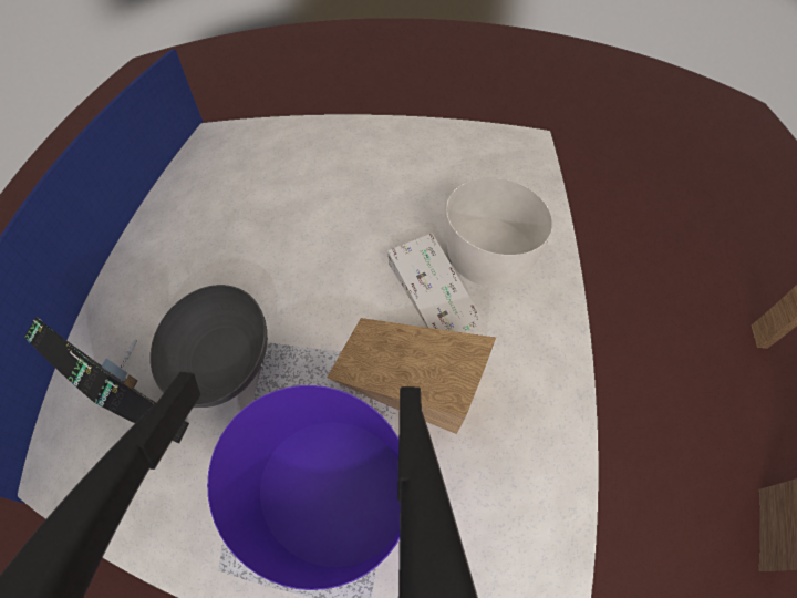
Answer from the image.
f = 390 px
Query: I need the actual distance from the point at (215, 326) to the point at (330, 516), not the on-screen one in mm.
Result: 336 millimeters
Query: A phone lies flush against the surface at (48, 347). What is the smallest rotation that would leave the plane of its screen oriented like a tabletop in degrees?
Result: 0°
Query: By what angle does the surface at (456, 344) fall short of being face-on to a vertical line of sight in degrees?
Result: 25°
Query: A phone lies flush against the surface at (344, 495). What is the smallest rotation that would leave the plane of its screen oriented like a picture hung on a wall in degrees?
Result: 90°
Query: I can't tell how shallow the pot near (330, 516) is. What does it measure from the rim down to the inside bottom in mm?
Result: 135 millimeters
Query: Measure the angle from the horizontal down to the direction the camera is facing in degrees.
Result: 58°
